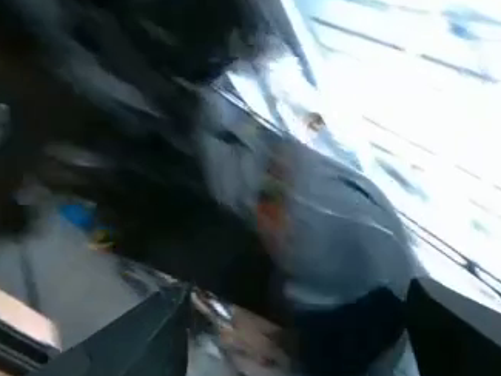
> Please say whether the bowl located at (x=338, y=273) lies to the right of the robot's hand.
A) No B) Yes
B
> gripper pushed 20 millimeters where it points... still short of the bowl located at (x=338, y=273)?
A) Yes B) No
B
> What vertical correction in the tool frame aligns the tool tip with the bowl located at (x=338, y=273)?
2 millimeters up
